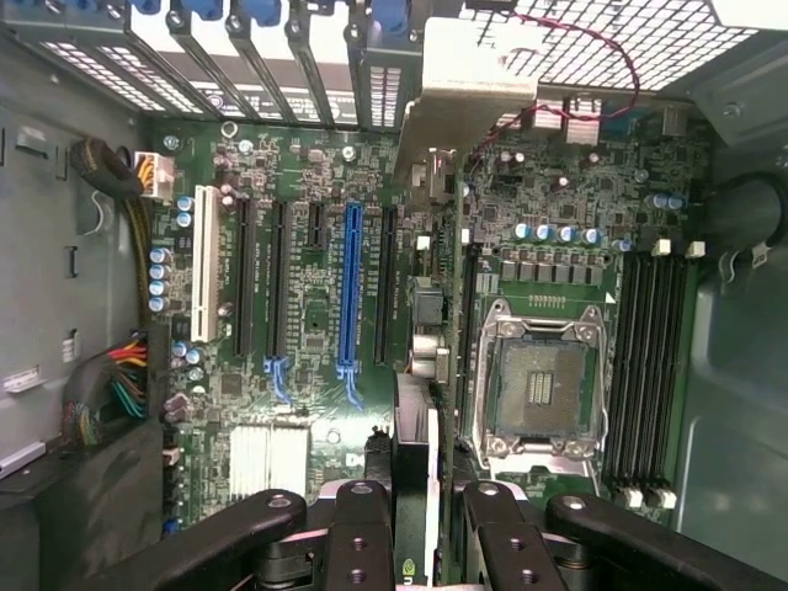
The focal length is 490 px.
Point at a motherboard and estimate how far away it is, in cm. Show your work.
Position in the image: (310, 282)
Edge pixels: (165, 324), (622, 313)
Span in the image = √((622 - 165)² + (324 - 313)²) = 457 px
True span ≈ 26.8 cm
Distance = focal length · true span / span in the image = 490 · 26.8 / 457 = 28.7 cm
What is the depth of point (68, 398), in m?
0.214
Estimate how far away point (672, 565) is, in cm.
8.0
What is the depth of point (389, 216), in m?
0.275
